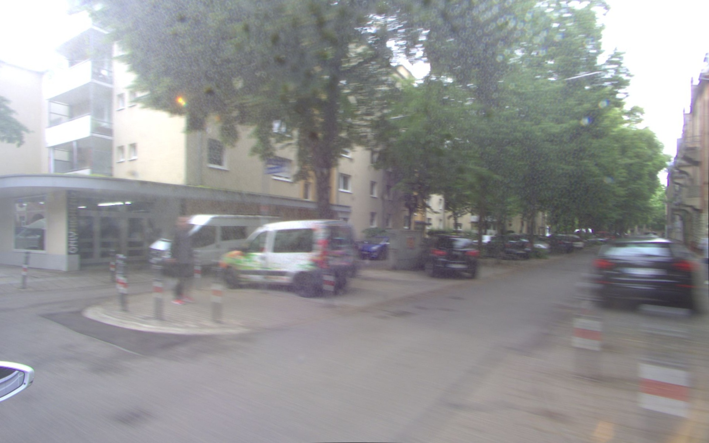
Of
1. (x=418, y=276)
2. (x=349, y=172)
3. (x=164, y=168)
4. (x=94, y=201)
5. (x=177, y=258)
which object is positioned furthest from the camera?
(x=349, y=172)

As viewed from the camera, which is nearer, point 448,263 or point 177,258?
point 177,258

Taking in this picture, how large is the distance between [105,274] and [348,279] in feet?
31.5

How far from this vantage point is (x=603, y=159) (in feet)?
95.8

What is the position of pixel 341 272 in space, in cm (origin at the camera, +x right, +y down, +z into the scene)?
(-32, 102, 862)

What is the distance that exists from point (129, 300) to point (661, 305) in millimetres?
12134

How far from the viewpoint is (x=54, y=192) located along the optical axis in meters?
14.4

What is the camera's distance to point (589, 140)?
900 inches

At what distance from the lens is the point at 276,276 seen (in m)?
8.94

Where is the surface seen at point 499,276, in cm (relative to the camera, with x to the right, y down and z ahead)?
(531, 171, 1337)

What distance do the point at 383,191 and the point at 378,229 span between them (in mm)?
5963

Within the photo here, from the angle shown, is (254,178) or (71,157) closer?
(254,178)

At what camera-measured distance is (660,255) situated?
24.3ft

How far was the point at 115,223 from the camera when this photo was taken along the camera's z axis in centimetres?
2354

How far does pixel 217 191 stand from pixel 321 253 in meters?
10.6

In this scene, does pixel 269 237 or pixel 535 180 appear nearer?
pixel 269 237

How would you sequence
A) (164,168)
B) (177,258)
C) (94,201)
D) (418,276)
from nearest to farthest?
(177,258)
(418,276)
(164,168)
(94,201)

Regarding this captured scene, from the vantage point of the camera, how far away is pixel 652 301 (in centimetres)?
735

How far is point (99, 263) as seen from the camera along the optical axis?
14818 mm

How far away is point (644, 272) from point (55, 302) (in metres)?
12.1

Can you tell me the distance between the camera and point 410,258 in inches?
614

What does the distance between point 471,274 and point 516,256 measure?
9987mm

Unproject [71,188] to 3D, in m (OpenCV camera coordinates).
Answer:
(-10.83, -1.45, 13.87)
